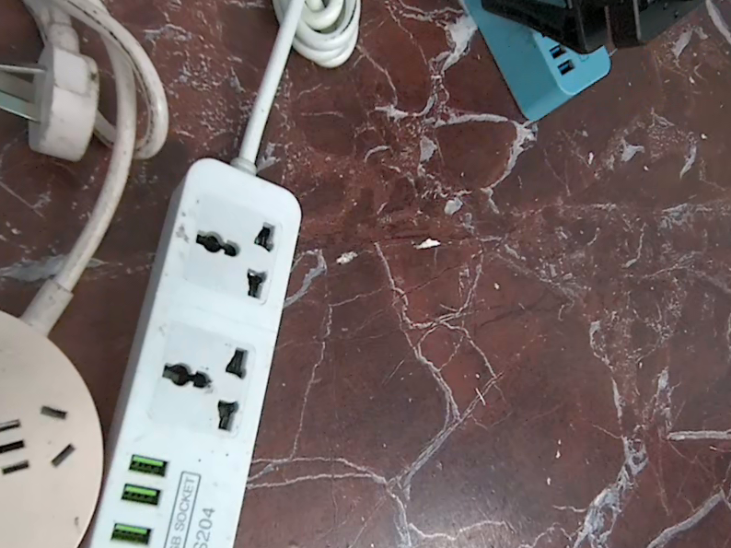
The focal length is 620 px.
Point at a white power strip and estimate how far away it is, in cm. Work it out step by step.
Location: (213, 310)
Endpoints: (125, 379), (260, 408)
Size in pixels = sqrt((260 - 125)^2 + (408 - 379)^2) = 138 px
True size ≈ 5.0 cm
Distance from the camera = focal length * true size / size in pixels = 620 * 5.0 / 138 = 22.5 cm
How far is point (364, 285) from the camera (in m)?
0.30
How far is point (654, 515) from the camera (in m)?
0.37
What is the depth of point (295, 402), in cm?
27.7
